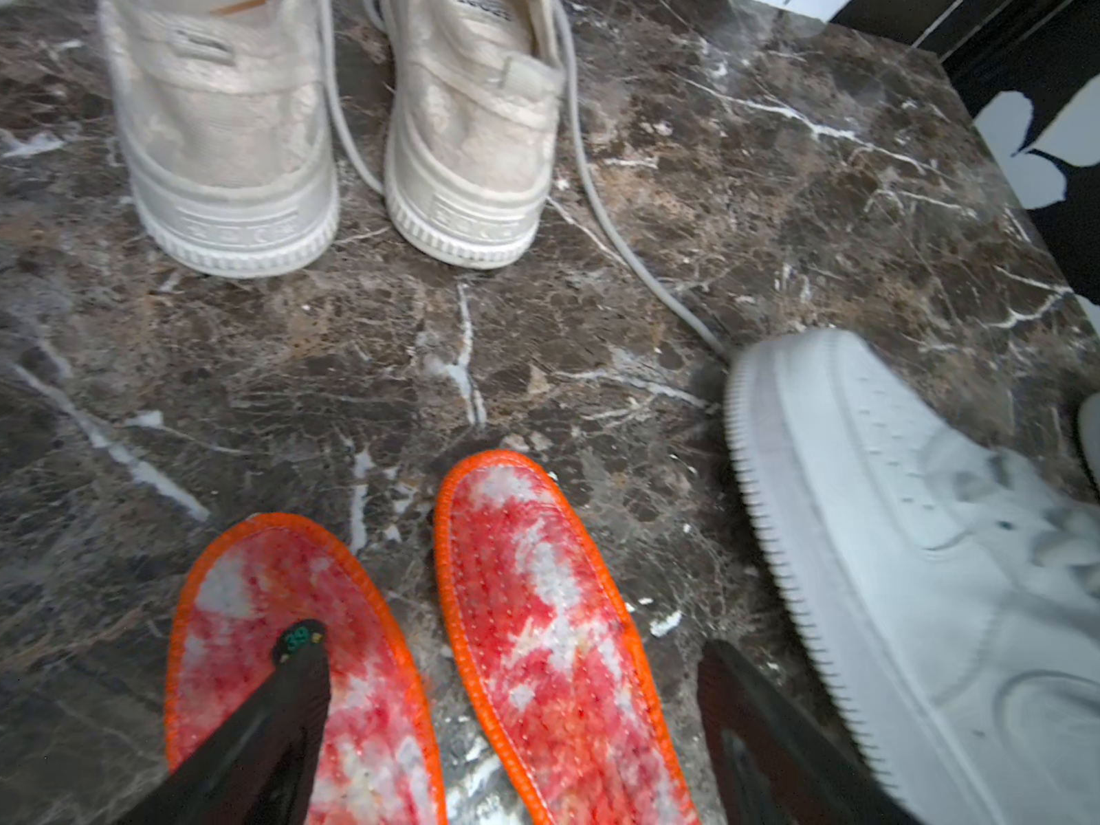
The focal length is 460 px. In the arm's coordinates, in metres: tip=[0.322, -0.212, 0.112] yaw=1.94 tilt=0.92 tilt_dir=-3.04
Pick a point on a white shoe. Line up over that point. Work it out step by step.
White shoe: pixel (478, 70)
Where the gripper would land: (424, 639)
Offset right in the image ≈ -0.008 m (measured parallel to the ground, though from here the point appears right of the landing spot)
Offset up in the image ≈ 0.180 m
Image right, in the arm's axes = (cos(yaw), sin(yaw)) = (cos(1.94), sin(1.94)) = (-0.361, 0.933)
Image up, in the arm's axes = (-sin(yaw), cos(yaw)) = (-0.933, -0.361)
Move = offset right × image right + offset up × image up = -0.008 × (-0.361, 0.933) + 0.180 × (-0.933, -0.361) = (-0.165, -0.072) m
Target = tip + move = (0.322, -0.212) + (-0.165, -0.072) = (0.157, -0.284) m
Distance to move = √((-0.165)² + (-0.072)²) = 0.180 m
Already lined up (within 0.02 m)? 0.180 ≥ 0.02, so no
